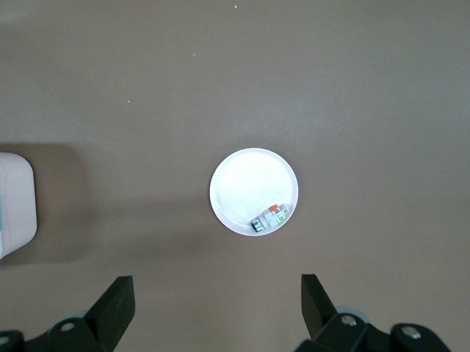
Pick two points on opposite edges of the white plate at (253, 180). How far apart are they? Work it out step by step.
Actual size ≈ 18.5 cm
Edges: (209, 192), (297, 192)
Apparent size = 297 - 209 = 88 px
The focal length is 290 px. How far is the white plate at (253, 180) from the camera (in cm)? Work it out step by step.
Depth = focal length × actual size / apparent size = 290 × 18.5 / 88 = 61.0 cm
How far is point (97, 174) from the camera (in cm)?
60.3
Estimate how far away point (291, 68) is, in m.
0.593
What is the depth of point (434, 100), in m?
0.603
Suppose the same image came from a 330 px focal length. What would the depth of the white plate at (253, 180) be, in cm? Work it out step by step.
Depth = focal length × actual size / apparent size = 330 × 18.5 / 88 = 69.4 cm
